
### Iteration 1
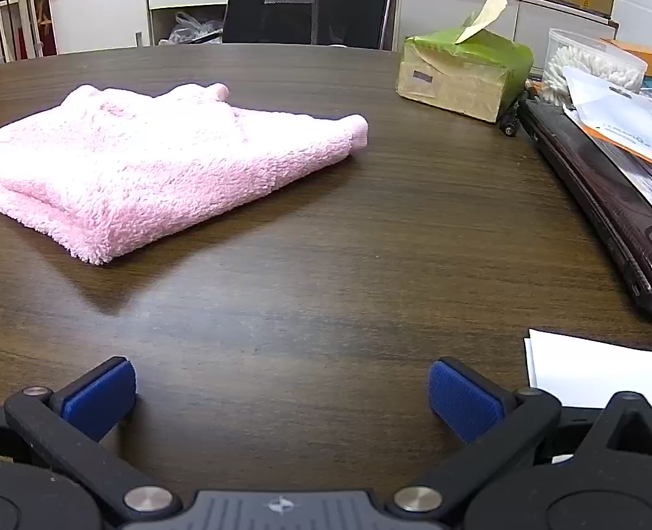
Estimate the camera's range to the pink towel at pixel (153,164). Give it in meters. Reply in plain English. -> The pink towel at pixel (153,164) has a depth from the camera of 0.206 m.
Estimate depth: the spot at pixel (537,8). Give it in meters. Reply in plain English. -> By my estimate, the spot at pixel (537,8) is 1.220 m from the camera.
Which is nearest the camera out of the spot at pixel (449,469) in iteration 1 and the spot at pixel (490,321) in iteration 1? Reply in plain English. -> When the spot at pixel (449,469) in iteration 1 and the spot at pixel (490,321) in iteration 1 are compared by distance to the camera, the closer is the spot at pixel (449,469) in iteration 1.

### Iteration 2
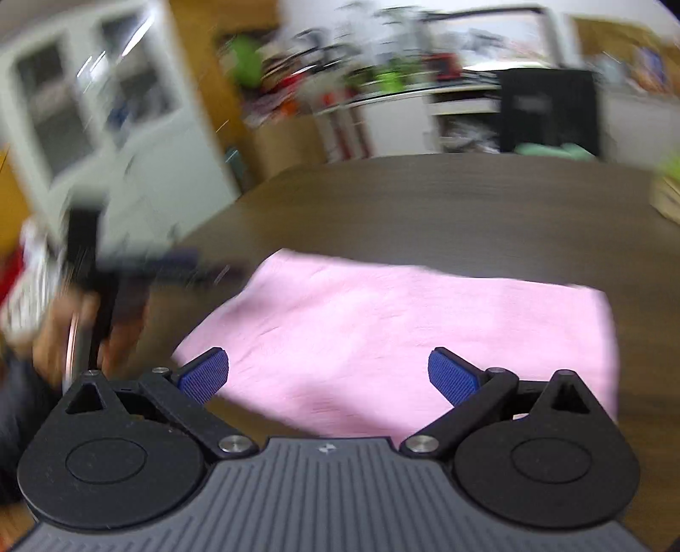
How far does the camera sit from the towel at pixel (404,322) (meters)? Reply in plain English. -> Measured from the camera, the towel at pixel (404,322) is 0.236 m away.
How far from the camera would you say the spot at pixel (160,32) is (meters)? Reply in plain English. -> The spot at pixel (160,32) appears at a camera distance of 0.907 m.
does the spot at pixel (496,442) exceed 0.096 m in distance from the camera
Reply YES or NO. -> NO.
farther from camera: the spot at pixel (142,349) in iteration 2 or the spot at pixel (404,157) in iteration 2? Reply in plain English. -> Of the spot at pixel (142,349) in iteration 2 and the spot at pixel (404,157) in iteration 2, the camera is farther from the spot at pixel (404,157) in iteration 2.
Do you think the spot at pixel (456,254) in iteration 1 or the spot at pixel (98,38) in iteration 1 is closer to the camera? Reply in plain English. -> Between the spot at pixel (456,254) in iteration 1 and the spot at pixel (98,38) in iteration 1, the one that comes first in depth is the spot at pixel (456,254) in iteration 1.
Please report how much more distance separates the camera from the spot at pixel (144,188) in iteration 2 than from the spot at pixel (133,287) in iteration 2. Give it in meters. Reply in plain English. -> Along the optical axis, the spot at pixel (144,188) in iteration 2 is offset behind the spot at pixel (133,287) in iteration 2 by 0.858 m.
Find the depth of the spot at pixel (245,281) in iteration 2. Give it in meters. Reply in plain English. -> The camera is separated from the spot at pixel (245,281) in iteration 2 by 0.371 m.
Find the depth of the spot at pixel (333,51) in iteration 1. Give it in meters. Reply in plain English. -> Relative to the camera, the spot at pixel (333,51) in iteration 1 sits at a depth of 0.495 m.
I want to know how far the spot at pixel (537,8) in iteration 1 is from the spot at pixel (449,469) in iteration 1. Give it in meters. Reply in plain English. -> A string stretched from the spot at pixel (537,8) in iteration 1 to the spot at pixel (449,469) in iteration 1 would measure 1.603 m.
